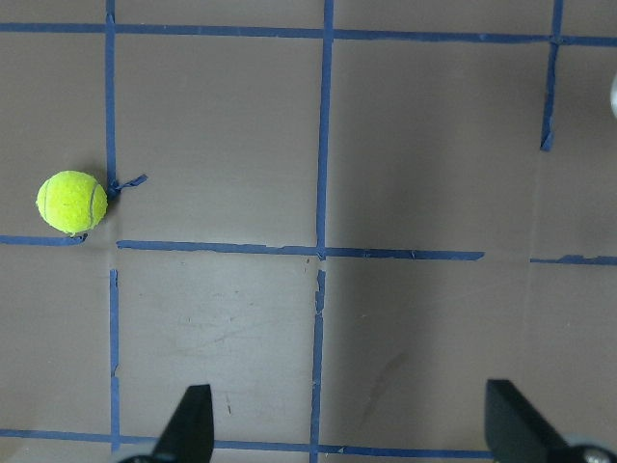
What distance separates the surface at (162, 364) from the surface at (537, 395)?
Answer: 44.4 cm.
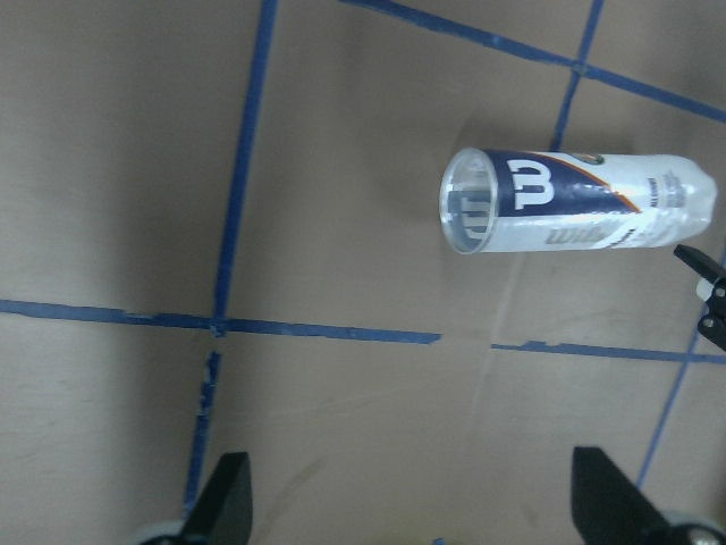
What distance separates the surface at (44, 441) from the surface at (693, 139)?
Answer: 58.9 cm.
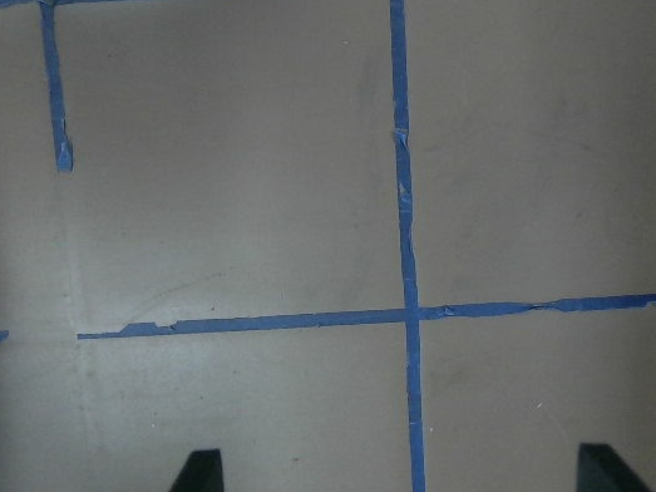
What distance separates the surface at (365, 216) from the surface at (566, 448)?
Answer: 23.5 cm.
